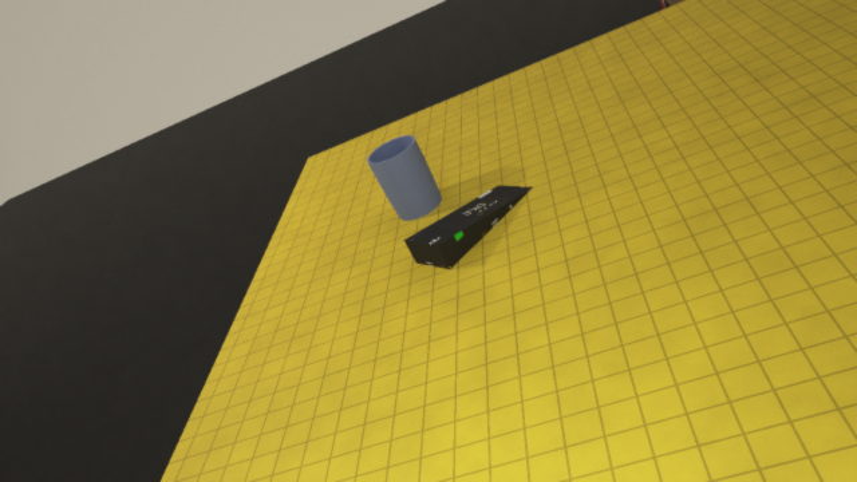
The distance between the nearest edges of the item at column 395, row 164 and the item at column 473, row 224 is 0.066 m.
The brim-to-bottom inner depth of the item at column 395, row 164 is 0.083 m.
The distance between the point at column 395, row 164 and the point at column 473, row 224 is 0.148 m.
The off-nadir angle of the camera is 63°.
